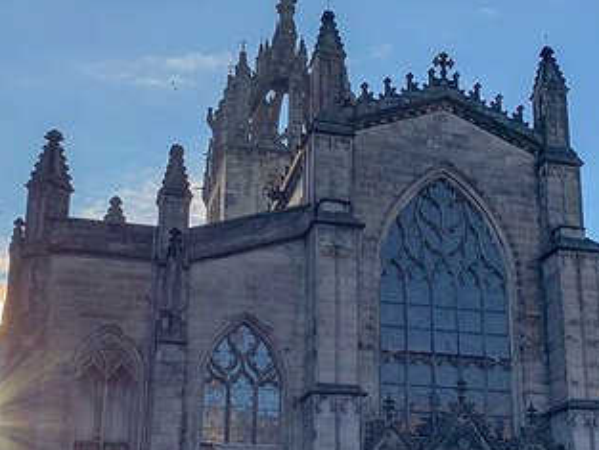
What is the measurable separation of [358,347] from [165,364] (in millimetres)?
5596

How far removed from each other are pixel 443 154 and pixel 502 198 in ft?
7.79

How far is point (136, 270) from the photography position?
27.8 metres

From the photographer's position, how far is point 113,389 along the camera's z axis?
88.1 feet

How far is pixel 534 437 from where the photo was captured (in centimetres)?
2777

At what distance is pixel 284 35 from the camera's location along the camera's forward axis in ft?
200

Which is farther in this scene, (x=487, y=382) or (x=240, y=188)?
(x=240, y=188)

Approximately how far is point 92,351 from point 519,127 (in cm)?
1534

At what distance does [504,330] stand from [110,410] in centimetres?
1214

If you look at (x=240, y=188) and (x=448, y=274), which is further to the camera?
(x=240, y=188)

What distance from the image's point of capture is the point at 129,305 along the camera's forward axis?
1082 inches

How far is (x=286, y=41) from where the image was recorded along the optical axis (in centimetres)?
6060

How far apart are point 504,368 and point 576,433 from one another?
9.98 feet

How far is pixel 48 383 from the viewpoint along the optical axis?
26.2m

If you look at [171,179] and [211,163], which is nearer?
[171,179]

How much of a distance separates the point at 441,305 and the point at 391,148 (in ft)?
16.9

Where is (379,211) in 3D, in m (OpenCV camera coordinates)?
(2.46, -0.40, 30.05)

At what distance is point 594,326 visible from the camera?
29.3 metres

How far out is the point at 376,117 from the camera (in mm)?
30787

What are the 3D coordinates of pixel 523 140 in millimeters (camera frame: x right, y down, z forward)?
(7313, -2744, 31983)

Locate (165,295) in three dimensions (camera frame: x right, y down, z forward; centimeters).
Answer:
(-371, 198, 2736)
